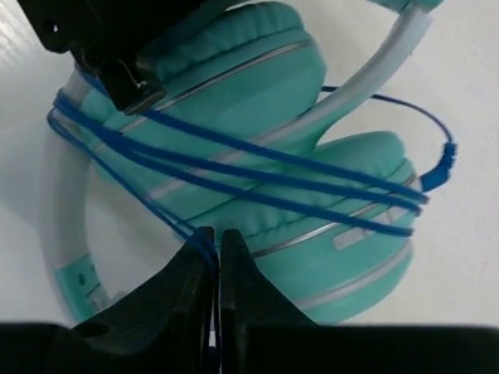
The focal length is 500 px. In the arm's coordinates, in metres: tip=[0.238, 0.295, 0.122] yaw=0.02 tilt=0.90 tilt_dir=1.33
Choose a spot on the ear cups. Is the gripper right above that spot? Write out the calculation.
Ear cups: pixel (245, 54)
Where the gripper would land: (161, 211)
Offset right in the picture ≈ 0.007 m
Offset up in the picture ≈ 0.055 m
Picture right, in the arm's axes = (cos(yaw), sin(yaw)) = (cos(0.02), sin(0.02)) = (1.000, 0.020)
Picture up, in the arm's axes = (-sin(yaw), cos(yaw)) = (-0.020, 1.000)
Move = offset right × picture right + offset up × picture up = 0.007 × (1.000, 0.020) + 0.055 × (-0.020, 1.000) = (0.006, 0.055) m
Goal = tip + move = (0.238, 0.295) + (0.006, 0.055) = (0.244, 0.350) m
Length of the move = √(0.006² + 0.055²) = 0.055 m
Lined up (within 0.02 m)? 0.055 ≥ 0.02, so no
